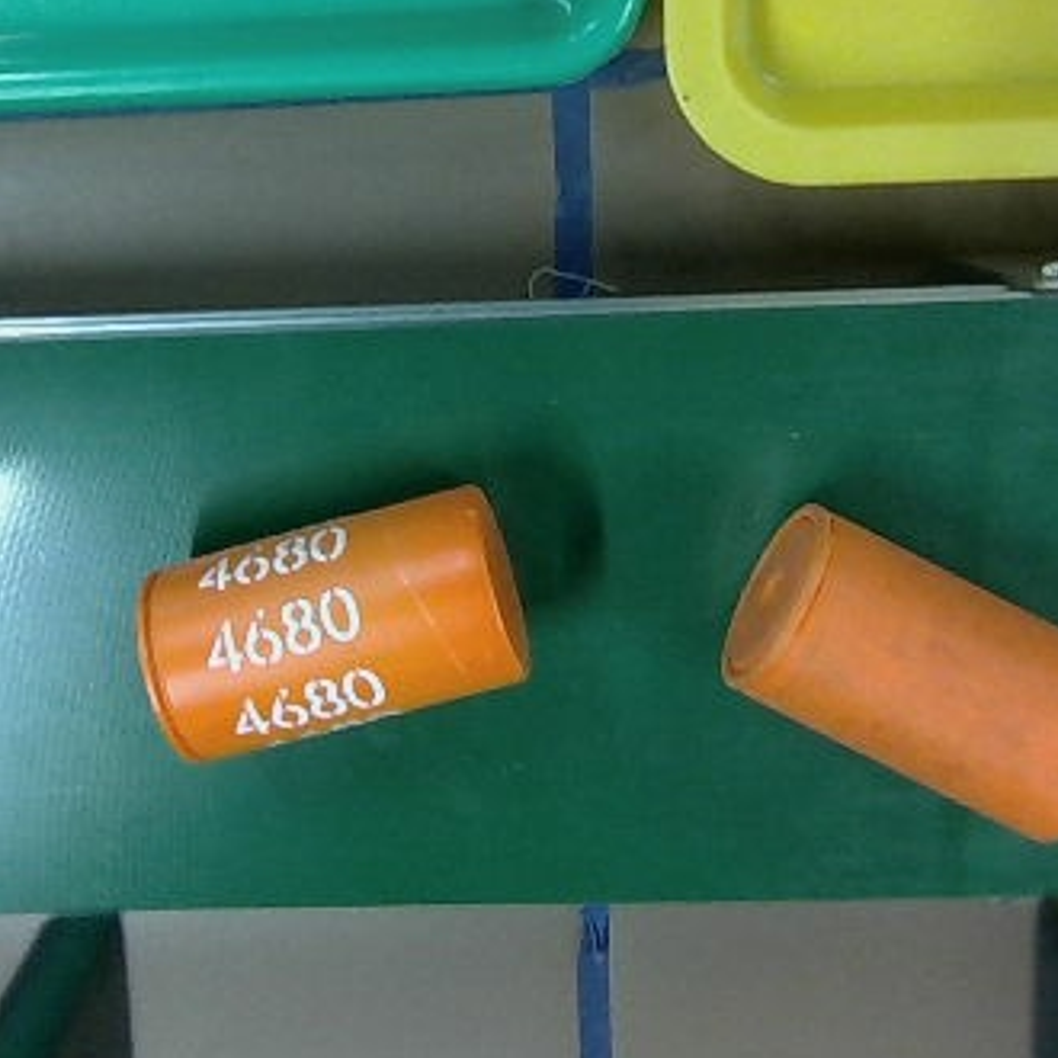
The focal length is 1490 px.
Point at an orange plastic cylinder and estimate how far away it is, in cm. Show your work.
Pixel: (899, 658)
Edge pixels: (890, 768), (980, 591)
Apparent span = sqrt((980 - 890)^2 + (768 - 591)^2) = 199 px
Physical span ≈ 4.4 cm
Distance from the camera = focal length * physical span / apparent span = 1490 * 4.4 / 199 = 32.9 cm
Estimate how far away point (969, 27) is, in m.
0.392
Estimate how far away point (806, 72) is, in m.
0.394
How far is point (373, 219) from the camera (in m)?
0.411
